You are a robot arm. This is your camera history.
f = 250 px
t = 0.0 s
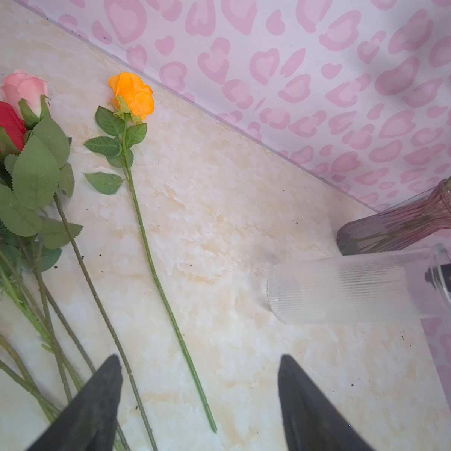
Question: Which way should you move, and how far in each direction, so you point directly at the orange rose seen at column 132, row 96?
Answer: Left by 0.098 m, up by 0.079 m

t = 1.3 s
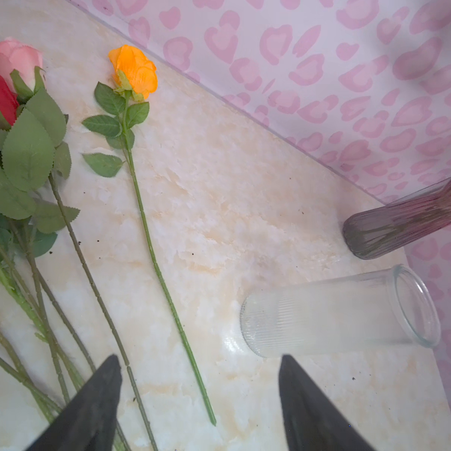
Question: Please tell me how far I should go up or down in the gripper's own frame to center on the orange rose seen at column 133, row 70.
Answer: Up by 0.111 m

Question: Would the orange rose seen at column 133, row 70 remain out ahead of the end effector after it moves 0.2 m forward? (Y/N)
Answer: Y

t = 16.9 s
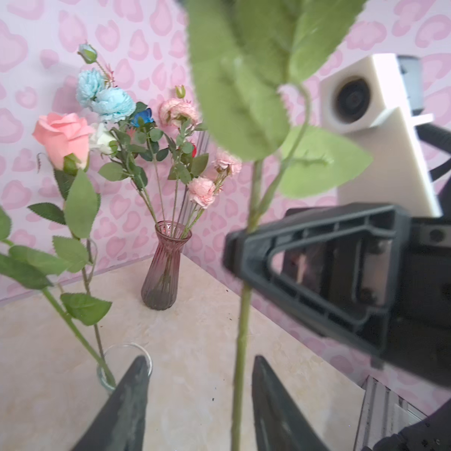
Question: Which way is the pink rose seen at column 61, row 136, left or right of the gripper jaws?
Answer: Left

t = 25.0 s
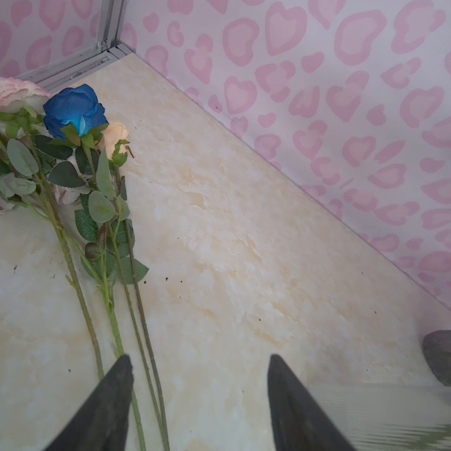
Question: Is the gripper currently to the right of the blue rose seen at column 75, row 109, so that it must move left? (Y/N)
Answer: Y

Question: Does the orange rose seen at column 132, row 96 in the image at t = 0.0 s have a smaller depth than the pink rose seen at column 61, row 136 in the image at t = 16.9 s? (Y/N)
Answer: N

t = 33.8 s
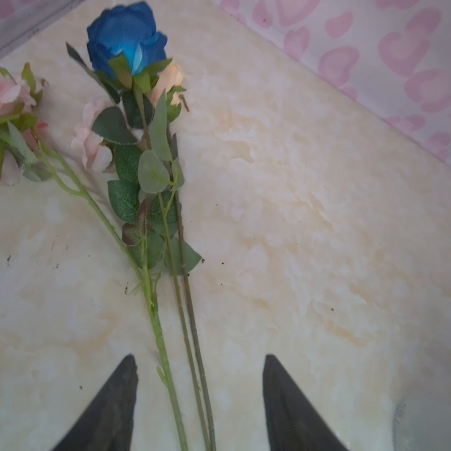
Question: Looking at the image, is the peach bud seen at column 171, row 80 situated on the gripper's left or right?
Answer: Left

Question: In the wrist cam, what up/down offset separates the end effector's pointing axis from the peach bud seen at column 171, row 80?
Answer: Up by 0.096 m

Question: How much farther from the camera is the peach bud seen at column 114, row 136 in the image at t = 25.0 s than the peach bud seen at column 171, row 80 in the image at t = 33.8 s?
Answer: 0.076 m

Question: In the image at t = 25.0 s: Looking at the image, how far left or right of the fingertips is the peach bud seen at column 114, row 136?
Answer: Left by 0.107 m

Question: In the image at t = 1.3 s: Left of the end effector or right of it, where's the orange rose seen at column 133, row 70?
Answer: Left

